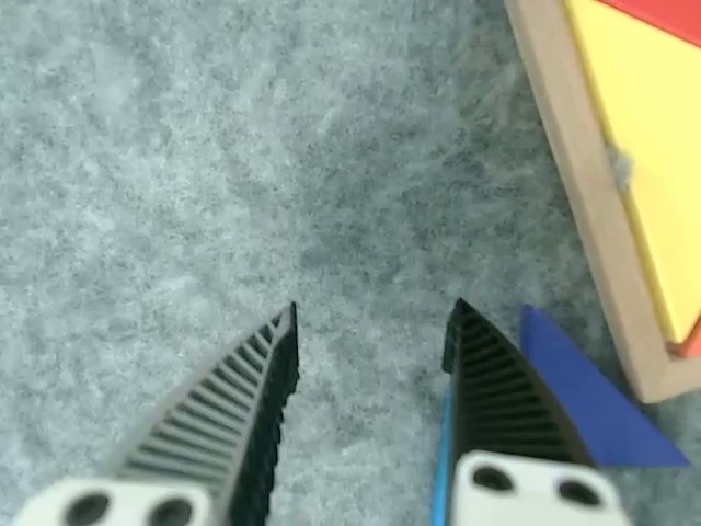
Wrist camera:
Operator: Does the point at x=689, y=158 or the point at x=507, y=419 sit farther from the camera?
Robot: The point at x=689, y=158, by depth.
Operator: Can you estimate how far the point at x=329, y=146 is from the point at x=653, y=168, in meters?
Robot: My estimate is 0.09m.
Operator: Camera-to-point at x=337, y=59 range, in meters?
Robot: It's about 0.14m away.
Operator: How far off is the point at x=43, y=277 from whoever took this picture, in meters?
Robot: Its depth is about 0.15m.
Operator: Give me the direct distance from the point at x=689, y=158 to the point at x=507, y=419. Use meters.
Robot: I'd say 0.09m.
Operator: How far is the point at x=337, y=59 located from the point at x=43, y=277, in meters?
Robot: They're about 0.11m apart.
Operator: How far is the point at x=653, y=168 from where the picture was taken, in meters?
Robot: 0.13m or so.
